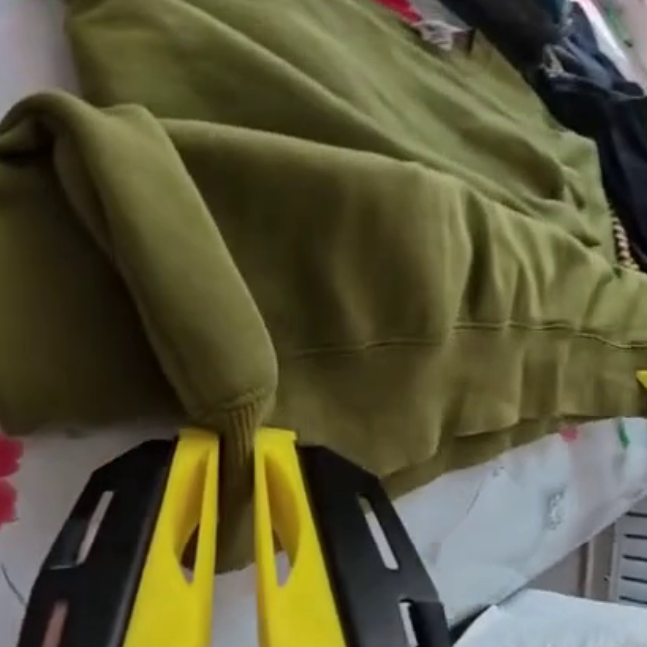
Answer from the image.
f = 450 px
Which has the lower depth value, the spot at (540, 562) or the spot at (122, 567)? spot at (122, 567)
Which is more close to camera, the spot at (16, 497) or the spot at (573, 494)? spot at (16, 497)
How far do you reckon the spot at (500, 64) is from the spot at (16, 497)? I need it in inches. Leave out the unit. 24.9
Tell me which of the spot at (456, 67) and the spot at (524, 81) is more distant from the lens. spot at (524, 81)
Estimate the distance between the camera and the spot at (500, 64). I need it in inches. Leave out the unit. 19.6
